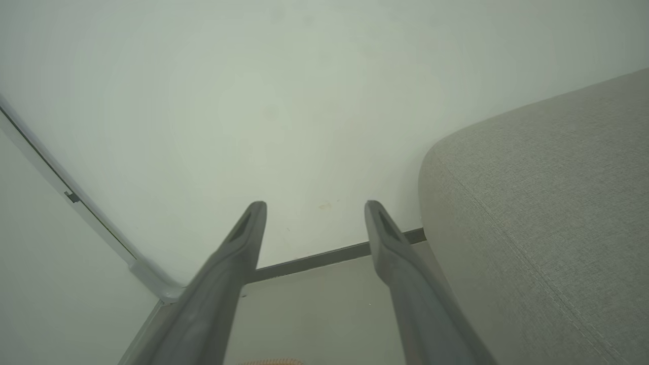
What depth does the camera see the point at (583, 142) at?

Approximately 28.3 cm.

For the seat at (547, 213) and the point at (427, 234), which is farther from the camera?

The point at (427, 234).

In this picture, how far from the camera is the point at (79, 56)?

Approximately 48.8 cm.

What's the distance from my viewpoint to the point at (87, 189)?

Approximately 66.6 cm.

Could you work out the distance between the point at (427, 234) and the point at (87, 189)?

Approximately 90.5 cm.

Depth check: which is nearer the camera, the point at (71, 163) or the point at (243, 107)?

The point at (243, 107).

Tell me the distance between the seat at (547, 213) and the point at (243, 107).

Approximately 54.1 cm.

